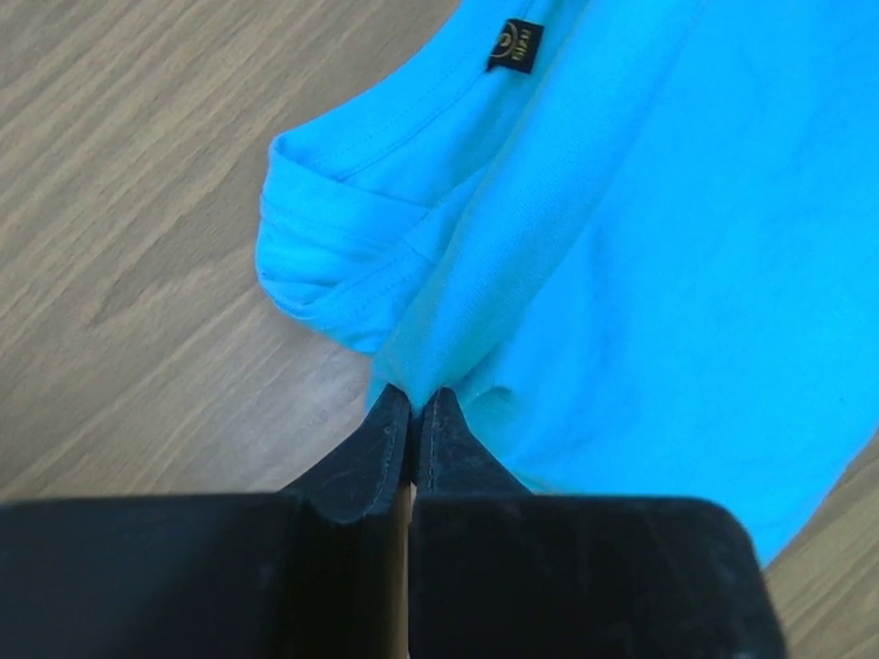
Should the operator aim the camera further left or right to push the t-shirt at x=614, y=243 out of the frame sooner?
left

If the photo were flipped horizontally, which side would the t-shirt at x=614, y=243 be on, right or left?
left

